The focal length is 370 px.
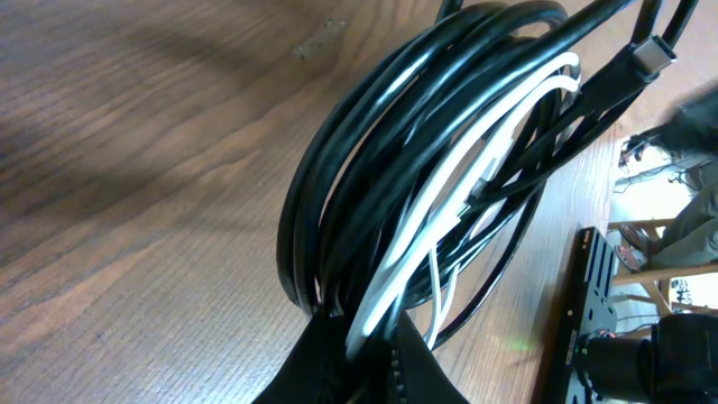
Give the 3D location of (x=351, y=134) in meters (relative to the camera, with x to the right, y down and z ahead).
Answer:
(-0.002, -0.016, 0.087)

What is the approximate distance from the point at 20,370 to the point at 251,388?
0.401ft

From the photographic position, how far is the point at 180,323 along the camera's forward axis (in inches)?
9.05

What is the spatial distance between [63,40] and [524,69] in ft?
0.95

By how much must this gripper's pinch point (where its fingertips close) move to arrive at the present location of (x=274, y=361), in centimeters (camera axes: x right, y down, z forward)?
(-6.0, 7.8, 15.9)

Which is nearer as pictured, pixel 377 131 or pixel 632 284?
pixel 377 131

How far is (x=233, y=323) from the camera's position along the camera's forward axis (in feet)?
0.81

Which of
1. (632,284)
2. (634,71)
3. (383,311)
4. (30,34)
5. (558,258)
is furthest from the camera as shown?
(632,284)

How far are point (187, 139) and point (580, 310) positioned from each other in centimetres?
46.5

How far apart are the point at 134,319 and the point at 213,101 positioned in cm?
16.4

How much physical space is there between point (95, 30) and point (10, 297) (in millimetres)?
179

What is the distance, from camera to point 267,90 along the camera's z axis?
0.31 m

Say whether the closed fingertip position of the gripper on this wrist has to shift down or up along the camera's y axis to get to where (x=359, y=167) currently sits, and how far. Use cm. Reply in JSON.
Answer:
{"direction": "up", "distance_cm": 4.2}

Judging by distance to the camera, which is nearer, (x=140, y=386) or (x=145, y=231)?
(x=140, y=386)

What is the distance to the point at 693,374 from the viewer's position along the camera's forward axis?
30.7 centimetres

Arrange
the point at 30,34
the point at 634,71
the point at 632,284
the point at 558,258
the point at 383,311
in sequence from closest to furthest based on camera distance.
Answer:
1. the point at 383,311
2. the point at 634,71
3. the point at 30,34
4. the point at 558,258
5. the point at 632,284

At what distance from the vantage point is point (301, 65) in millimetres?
339

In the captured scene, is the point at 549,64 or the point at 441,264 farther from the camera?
the point at 441,264

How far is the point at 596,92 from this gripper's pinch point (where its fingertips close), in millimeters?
108

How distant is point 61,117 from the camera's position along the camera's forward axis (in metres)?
0.23

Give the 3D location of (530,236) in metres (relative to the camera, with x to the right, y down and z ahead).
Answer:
(0.215, 0.043, 0.465)

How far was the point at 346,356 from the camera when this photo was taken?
8.1 cm

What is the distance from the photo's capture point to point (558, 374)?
39.8 cm

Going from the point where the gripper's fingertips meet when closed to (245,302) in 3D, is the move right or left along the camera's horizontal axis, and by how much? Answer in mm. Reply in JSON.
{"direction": "left", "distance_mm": 81}

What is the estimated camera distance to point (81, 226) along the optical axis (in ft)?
0.71

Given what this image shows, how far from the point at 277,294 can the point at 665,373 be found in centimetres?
35.0

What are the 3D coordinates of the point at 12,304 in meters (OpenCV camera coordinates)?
(-0.184, 0.054, 0.191)
